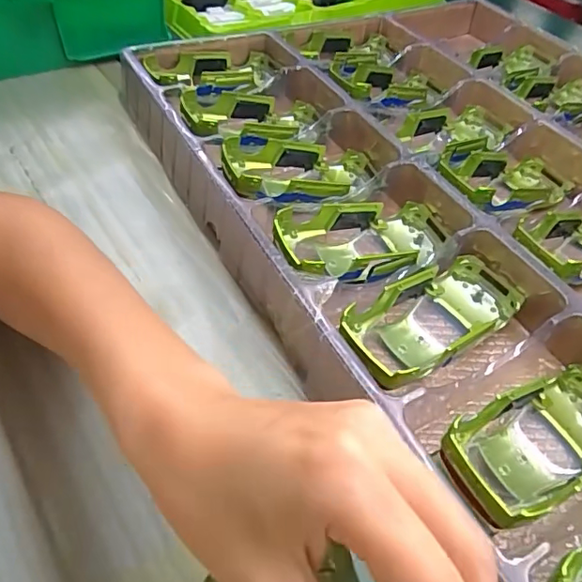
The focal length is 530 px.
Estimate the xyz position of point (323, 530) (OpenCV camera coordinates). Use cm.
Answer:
(0.8, 6.1, 14.0)

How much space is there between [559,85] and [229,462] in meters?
0.58

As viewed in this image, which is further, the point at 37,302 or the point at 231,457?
the point at 37,302

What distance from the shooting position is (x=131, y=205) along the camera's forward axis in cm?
40.5

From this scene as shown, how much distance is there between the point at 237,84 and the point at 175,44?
74 millimetres

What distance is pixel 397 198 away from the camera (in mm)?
432

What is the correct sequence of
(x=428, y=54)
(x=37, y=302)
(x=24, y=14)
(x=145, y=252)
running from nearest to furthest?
(x=37, y=302) < (x=145, y=252) < (x=24, y=14) < (x=428, y=54)

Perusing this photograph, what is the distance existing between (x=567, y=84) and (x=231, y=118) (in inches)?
14.73

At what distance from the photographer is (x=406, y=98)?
502mm

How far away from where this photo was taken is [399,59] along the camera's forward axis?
0.56 metres

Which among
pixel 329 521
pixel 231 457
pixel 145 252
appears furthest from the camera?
pixel 145 252

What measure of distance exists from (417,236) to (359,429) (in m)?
0.27

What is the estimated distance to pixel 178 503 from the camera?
0.17 metres

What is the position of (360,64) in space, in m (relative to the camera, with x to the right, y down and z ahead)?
(0.072, -0.234, 0.527)

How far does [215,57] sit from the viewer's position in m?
0.51

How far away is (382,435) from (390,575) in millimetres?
35

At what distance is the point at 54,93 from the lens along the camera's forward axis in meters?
0.50

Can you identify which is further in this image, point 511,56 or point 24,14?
point 511,56

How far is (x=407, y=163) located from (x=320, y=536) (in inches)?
12.12

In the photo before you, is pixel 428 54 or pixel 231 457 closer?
pixel 231 457

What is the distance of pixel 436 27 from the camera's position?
634mm

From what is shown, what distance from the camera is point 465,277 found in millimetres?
367

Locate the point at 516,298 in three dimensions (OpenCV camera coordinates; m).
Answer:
(0.149, 0.004, 0.348)
